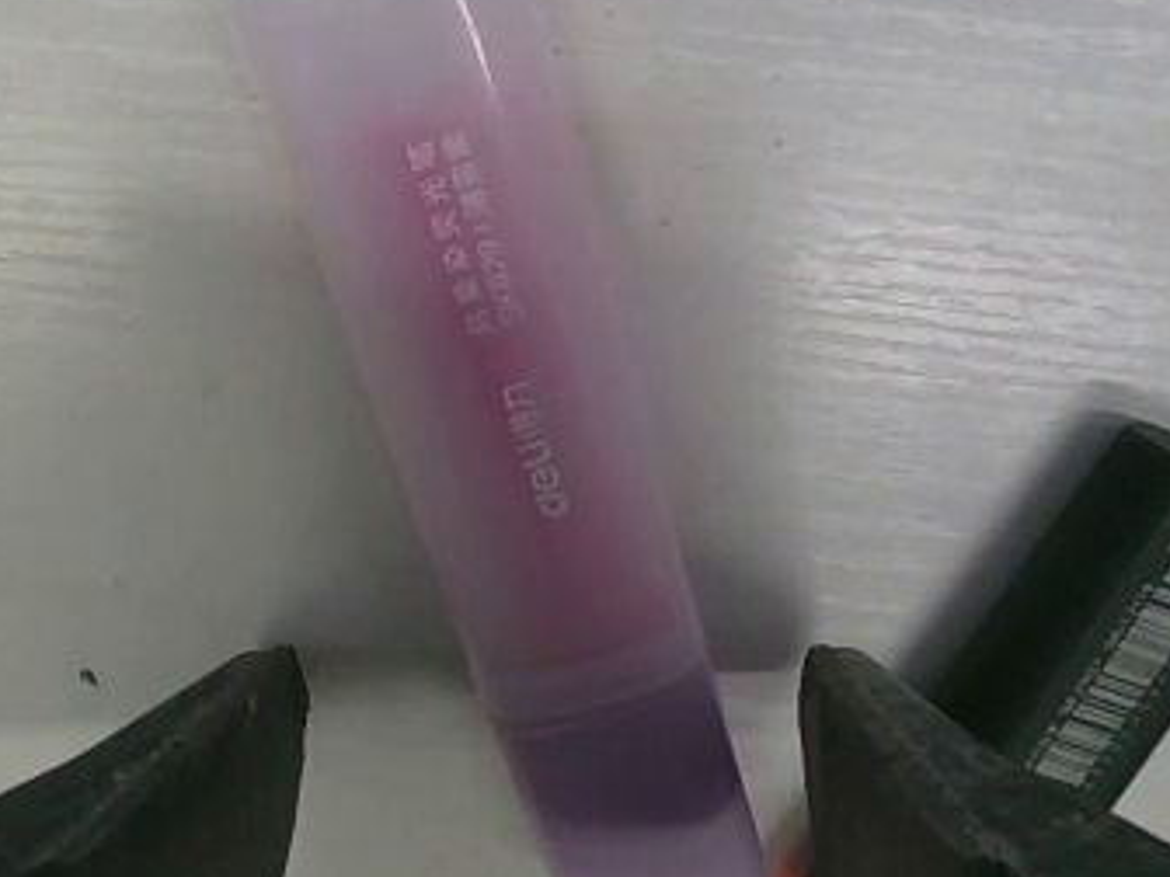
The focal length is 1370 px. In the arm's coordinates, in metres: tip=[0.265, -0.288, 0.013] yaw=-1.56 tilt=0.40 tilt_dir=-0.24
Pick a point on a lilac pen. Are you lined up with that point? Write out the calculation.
Lilac pen: at (395, 26)
Going straight down, the gripper lands at: (548, 672)
Gap right in the image ≈ -0.011 m
Gap up in the image ≈ 0.068 m
Image right, in the arm's axes = (cos(yaw), sin(yaw)) = (cos(-1.56), sin(-1.56)) = (0.011, -1.000)
Image up, in the arm's axes = (-sin(yaw), cos(yaw)) = (1.000, 0.011)
Move = gap right × image right + gap up × image up = -0.011 × (0.011, -1.000) + 0.068 × (1.000, 0.011) = (0.068, 0.012) m
Target = tip + move = (0.265, -0.288) + (0.068, 0.012) = (0.333, -0.276) m
Distance to move = √(0.068² + 0.012²) = 0.069 m
Lined up (within 0.02 m)? 0.069 ≥ 0.02, so no
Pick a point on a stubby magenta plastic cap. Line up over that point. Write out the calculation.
Stubby magenta plastic cap: at (628, 781)
Going straight down, the gripper lands at: (548, 672)
Gap right in the image ≈ 0.008 m
Gap up in the image ≈ -0.006 m
Image right, in the arm's axes = (cos(yaw), sin(yaw)) = (cos(-1.56), sin(-1.56)) = (0.011, -1.000)
Image up, in the arm's axes = (-sin(yaw), cos(yaw)) = (1.000, 0.011)
Move = gap right × image right + gap up × image up = 0.008 × (0.011, -1.000) + (-0.006) × (1.000, 0.011) = (-0.006, -0.008) m
Target = tip + move = (0.265, -0.288) + (-0.006, -0.008) = (0.259, -0.296) m
Distance to move = √((-0.006)² + (-0.008)²) = 0.010 m
Lined up to begin with (within 0.02 m)? 0.010 < 0.02, so yes
